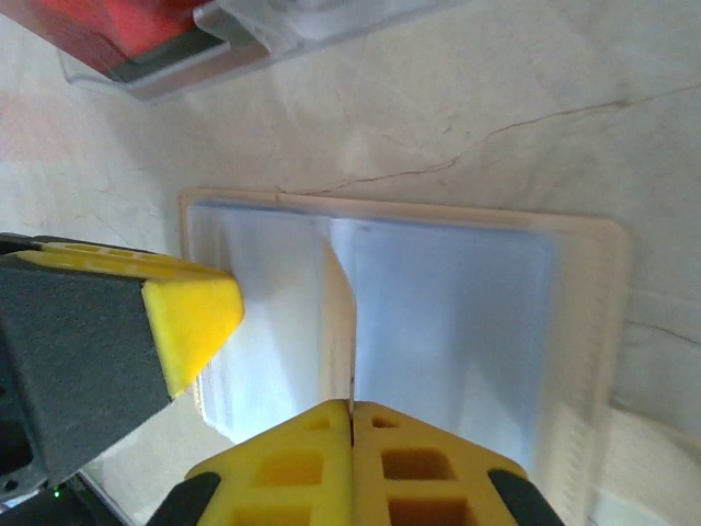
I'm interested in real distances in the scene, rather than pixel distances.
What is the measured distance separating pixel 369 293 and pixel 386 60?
6.3cm

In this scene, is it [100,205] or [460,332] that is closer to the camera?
[460,332]

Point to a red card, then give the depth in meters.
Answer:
(121, 27), 0.137 meters

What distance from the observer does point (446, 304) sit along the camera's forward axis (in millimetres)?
111

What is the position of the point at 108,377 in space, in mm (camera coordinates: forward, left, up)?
(113, 62, -30)

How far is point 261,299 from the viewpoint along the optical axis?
161mm

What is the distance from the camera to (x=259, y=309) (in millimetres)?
163

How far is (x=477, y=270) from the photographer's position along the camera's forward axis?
4.20 inches

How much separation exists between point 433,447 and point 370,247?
0.064 metres

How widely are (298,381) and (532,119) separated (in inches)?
4.43

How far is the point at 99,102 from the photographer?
217 mm

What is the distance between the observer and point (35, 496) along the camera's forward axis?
375 millimetres

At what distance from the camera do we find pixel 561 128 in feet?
0.294

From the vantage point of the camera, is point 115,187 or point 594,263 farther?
point 115,187

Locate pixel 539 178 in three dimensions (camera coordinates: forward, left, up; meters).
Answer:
(0.094, -0.043, 0.019)

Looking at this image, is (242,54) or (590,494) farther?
(242,54)

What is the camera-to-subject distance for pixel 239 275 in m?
0.168

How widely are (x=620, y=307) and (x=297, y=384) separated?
0.106 meters

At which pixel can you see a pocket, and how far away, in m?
(460, 329), 0.110 m
